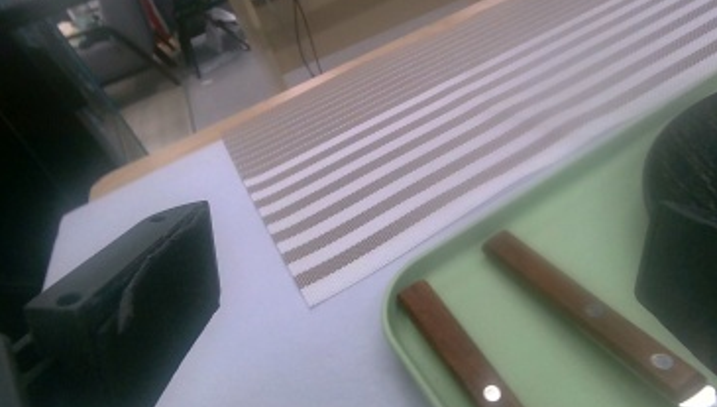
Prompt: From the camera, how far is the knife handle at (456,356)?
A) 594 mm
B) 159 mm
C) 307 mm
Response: B

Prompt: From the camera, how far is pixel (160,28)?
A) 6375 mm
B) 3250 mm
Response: B

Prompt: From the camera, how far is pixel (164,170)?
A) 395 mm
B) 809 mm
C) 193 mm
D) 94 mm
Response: A

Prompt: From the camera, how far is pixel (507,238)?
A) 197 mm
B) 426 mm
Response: A

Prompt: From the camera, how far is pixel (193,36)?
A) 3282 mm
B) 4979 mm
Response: A

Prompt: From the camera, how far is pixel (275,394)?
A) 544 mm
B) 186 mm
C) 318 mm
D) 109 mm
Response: B

